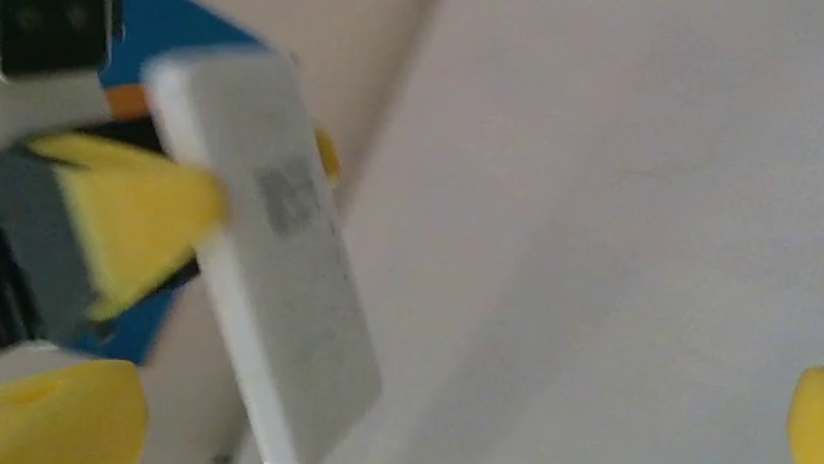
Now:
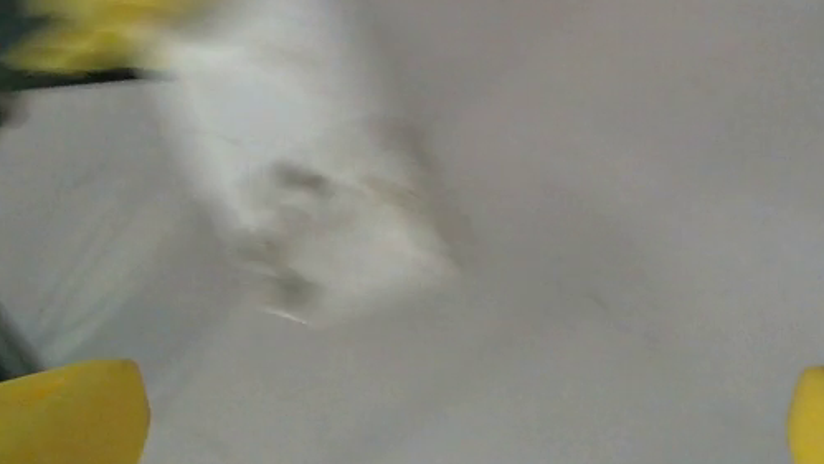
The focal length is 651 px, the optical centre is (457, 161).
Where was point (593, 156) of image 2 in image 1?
[708, 345]
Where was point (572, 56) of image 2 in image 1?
[678, 265]
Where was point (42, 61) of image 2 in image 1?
moved
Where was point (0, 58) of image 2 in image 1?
moved
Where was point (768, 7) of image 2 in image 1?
[821, 204]
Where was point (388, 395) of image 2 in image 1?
out of view
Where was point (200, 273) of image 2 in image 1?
out of view
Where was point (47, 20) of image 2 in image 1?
moved
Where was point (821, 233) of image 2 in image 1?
out of view
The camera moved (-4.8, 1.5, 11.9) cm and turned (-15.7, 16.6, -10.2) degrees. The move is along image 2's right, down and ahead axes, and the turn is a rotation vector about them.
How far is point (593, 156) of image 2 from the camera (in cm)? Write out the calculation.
Match in image 1: (708, 345)
Lens distortion: small
Without the rotation = (708, 345) rotated by (15.7, -16.6, 10.2) degrees = (485, 178)
Shift in x = 485 - 593 = -108 px
Pixels from centre = 485 - 457 = 28 px
Depth = (focal length × move right - pixels from centre × move ahead) / shift = (651 × (-4.8) - 28 × 11.9) / (-108) = (-3124.8 - 333.2) / (-108) = -3458 / (-108) = 32.0 cm
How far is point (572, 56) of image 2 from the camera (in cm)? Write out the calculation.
Match in image 1: (678, 265)
Lens distortion: small
Without the rotation = (678, 265) rotated by (15.7, -16.6, 10.2) degrees = (475, 103)
Shift in x = 475 - 572 = -97 px
Pixels from centre = 475 - 457 = 18 px
Depth = (focal length × move right - pixels from centre × move ahead) / shift = (651 × (-4.8) - 18 × 11.9) / (-97) = (-3124.8 - 214.2) / (-97) = -3339 / (-97) = 34.4 cm
